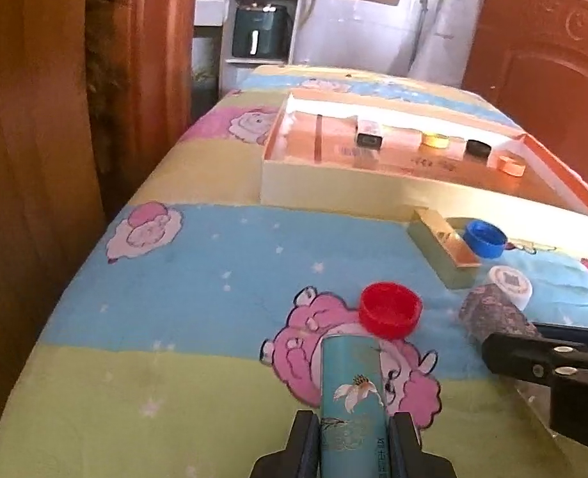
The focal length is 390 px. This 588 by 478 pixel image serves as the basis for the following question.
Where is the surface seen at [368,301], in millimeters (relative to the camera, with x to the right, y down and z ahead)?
(36, 31, 190)

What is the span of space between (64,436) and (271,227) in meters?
0.169

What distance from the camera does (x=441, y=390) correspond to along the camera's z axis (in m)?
0.157

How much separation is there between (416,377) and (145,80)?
12.66 inches

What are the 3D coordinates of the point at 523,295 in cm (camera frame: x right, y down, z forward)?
(13.0, 2.8, 19.7)

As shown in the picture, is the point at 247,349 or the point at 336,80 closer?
the point at 247,349

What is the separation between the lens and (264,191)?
10.44 inches

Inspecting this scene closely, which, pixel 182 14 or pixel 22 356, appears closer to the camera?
pixel 22 356

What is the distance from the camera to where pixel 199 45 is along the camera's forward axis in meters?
1.911

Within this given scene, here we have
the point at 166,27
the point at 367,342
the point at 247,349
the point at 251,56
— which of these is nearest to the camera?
the point at 367,342

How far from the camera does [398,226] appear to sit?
265 mm

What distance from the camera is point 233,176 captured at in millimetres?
310

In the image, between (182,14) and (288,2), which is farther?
(288,2)

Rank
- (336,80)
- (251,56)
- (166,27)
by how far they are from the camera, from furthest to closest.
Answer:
(251,56) > (336,80) > (166,27)

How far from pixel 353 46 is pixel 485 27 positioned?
123.1cm

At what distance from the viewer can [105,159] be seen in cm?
27.4

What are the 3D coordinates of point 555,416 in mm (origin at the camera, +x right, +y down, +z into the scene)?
(72, 47, 83)

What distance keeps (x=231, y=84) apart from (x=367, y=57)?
2.660ft

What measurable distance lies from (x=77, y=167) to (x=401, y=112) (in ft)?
1.167

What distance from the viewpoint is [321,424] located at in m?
0.118

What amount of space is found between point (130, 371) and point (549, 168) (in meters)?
0.446

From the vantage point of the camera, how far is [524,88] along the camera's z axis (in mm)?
885

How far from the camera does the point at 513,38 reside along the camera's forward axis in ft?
2.948
